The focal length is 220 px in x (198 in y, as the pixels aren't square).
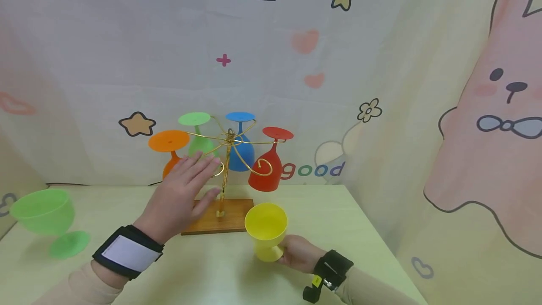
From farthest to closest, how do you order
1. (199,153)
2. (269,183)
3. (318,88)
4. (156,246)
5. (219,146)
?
(318,88)
(269,183)
(219,146)
(199,153)
(156,246)

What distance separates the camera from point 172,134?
0.443m

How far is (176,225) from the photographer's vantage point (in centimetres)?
32.5

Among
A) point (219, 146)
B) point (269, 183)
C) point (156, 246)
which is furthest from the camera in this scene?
point (269, 183)

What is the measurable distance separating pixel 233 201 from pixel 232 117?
1.014 feet

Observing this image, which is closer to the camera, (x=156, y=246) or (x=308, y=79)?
(x=156, y=246)

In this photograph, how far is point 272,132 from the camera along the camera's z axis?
516mm

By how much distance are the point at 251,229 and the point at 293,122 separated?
389 mm

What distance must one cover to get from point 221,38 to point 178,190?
415 mm

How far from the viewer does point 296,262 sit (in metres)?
0.482

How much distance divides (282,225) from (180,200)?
0.739 feet

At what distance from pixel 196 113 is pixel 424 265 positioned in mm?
713

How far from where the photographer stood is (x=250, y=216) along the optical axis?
0.452 metres

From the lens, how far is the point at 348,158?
2.704ft

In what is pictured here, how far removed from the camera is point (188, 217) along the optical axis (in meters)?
0.335

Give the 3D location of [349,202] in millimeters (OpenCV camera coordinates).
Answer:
(306, 202, 802)

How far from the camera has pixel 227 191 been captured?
73.8 cm

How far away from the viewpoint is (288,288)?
1.625 feet

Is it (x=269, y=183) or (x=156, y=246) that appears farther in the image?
(x=269, y=183)

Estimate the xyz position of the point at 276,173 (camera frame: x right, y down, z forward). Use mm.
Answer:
(25, 60, 564)

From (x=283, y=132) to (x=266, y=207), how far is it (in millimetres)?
199

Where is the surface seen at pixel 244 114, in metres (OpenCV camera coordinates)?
(-0.061, -0.111, 0.569)
